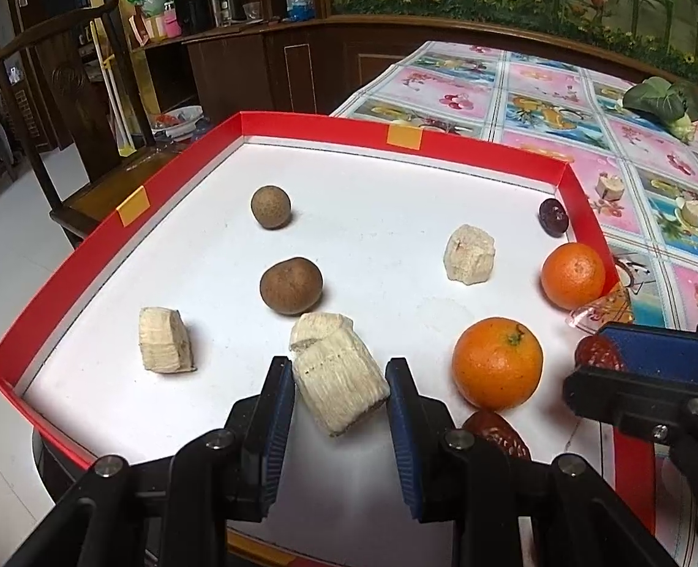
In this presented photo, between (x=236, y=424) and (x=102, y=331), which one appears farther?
(x=102, y=331)

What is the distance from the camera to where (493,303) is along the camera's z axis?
169 millimetres

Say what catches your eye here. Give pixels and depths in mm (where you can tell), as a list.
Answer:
- green vegetable (665, 101)
- red-walled white tray (283, 122): 269 mm
- wooden chair (68, 101): 702 mm

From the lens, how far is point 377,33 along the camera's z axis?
45.58 inches

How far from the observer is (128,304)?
162 millimetres

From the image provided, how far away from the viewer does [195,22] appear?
122.4 centimetres

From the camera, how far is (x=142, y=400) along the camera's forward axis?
128 mm

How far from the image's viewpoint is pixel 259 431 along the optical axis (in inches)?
3.22

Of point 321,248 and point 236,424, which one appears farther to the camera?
point 321,248

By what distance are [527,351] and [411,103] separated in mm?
326

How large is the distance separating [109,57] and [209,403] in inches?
77.13

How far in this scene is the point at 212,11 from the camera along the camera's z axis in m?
1.270

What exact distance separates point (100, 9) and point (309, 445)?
118.2 cm

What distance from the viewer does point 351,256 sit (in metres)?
0.188

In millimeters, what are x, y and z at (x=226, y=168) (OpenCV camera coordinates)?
(-88, -83, 255)

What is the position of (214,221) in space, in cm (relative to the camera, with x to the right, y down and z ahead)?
(-7.8, -3.5, 20.8)

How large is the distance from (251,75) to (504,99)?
1.237 metres
